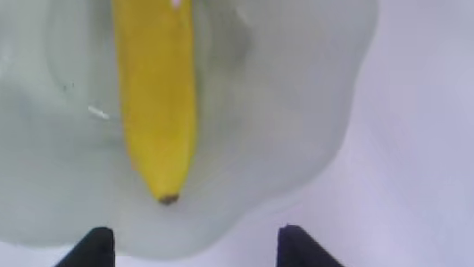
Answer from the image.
> Toward which side of the picture must the wavy pale green plate @ (x=286, y=76) be pushed to come into line with the gripper?
left
> State whether the wavy pale green plate @ (x=286, y=76) lies to the right or left of the banana @ (x=153, y=76) as seen in the image.
right
> Which way in the image should the gripper move, vertically, to close in on the wavy pale green plate @ (x=286, y=76)? Reply with up or down.
up
> do the fingertips undershoot the banana @ (x=153, y=76) when the gripper goes 200 mm forward? True or false?
false
> Would the fingertips move past the wavy pale green plate @ (x=286, y=76) with the gripper advancing 89 mm? True or false?
false
